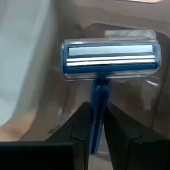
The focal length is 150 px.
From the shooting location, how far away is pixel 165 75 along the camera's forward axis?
18.7 cm

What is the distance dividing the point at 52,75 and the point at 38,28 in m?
0.09

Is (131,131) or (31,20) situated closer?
(131,131)

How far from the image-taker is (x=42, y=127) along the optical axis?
23.0 centimetres

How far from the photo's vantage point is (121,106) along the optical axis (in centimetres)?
19.9

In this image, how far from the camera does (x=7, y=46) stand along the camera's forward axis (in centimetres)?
25.3

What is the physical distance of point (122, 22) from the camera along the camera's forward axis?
0.662ft

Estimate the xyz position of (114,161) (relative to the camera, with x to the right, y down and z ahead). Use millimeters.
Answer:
(15, 40, 80)

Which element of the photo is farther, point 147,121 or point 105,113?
point 147,121

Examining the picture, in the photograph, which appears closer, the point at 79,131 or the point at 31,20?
the point at 79,131

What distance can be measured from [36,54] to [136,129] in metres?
0.12

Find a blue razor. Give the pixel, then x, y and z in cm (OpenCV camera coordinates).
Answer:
(108, 61), at (1.1, -1.1, 7.2)

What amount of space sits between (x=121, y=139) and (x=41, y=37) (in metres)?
0.12

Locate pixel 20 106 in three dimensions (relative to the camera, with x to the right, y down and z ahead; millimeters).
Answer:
(-64, 21, 154)

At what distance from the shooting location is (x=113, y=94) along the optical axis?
202 mm

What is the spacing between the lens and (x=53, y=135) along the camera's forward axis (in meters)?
0.06

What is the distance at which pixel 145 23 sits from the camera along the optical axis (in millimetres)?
193
